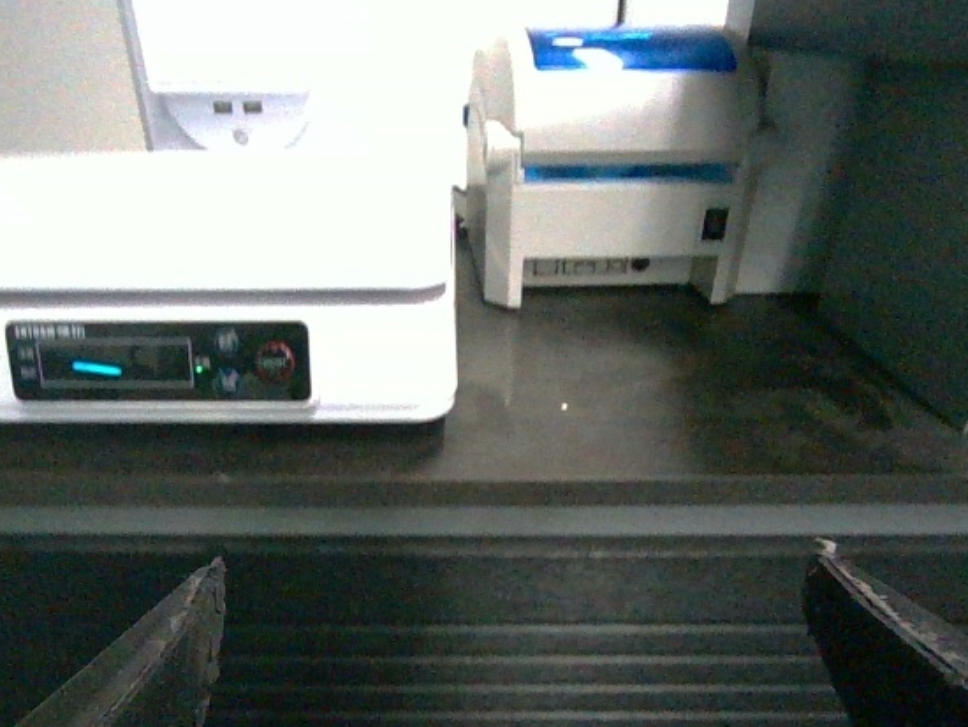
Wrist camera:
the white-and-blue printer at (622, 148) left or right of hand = right
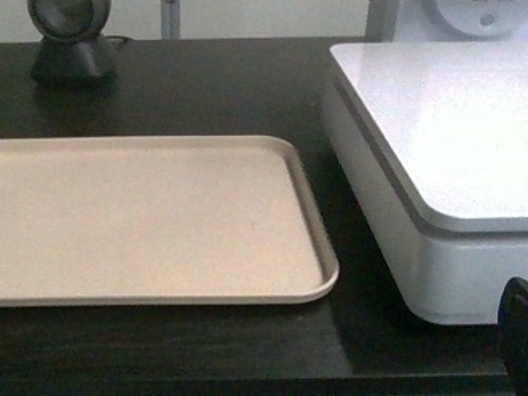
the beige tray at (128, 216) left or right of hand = left
